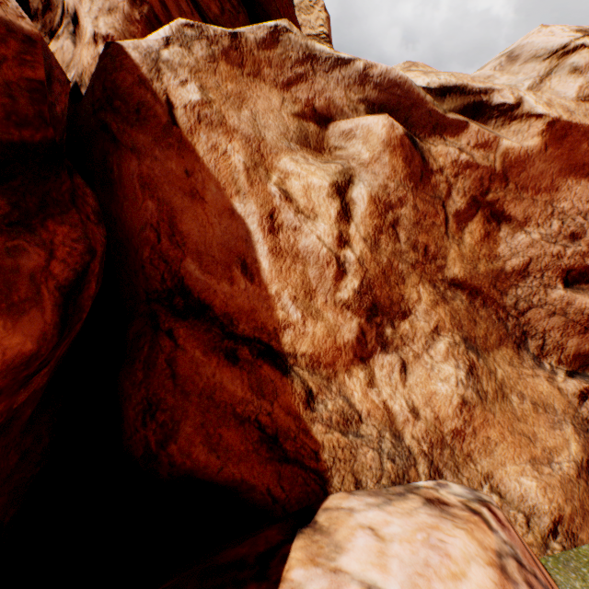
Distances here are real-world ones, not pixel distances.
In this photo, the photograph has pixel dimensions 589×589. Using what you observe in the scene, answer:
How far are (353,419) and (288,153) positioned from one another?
17.1 ft

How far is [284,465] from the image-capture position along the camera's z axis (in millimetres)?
4812

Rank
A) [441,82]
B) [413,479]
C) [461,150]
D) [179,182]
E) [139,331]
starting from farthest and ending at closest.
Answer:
[441,82]
[461,150]
[413,479]
[179,182]
[139,331]

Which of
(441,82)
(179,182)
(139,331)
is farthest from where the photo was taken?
(441,82)

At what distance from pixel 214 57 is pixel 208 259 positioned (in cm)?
390

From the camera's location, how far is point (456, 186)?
6.33 metres

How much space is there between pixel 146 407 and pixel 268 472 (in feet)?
6.99

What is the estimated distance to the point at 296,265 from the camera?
5.40 m

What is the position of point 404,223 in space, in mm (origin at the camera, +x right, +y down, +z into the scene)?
(2225, -1443, 5957)

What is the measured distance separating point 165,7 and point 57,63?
20.1 feet

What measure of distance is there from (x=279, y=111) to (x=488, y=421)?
760cm

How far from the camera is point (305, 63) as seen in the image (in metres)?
5.92

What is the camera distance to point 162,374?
4.38m

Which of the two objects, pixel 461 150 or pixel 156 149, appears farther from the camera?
pixel 461 150

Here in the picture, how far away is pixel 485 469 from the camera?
19.5 ft

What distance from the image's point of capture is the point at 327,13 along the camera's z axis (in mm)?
38688

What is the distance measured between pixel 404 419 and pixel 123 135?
7135 mm

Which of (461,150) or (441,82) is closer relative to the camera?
(461,150)

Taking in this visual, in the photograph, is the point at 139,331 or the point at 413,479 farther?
the point at 413,479

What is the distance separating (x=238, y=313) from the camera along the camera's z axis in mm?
5152

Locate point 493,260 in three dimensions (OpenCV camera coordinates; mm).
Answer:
(4490, -757, 6637)

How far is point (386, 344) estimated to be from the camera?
19.5 ft

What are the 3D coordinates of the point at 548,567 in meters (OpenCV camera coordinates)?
(4.82, 5.19, 5.60)
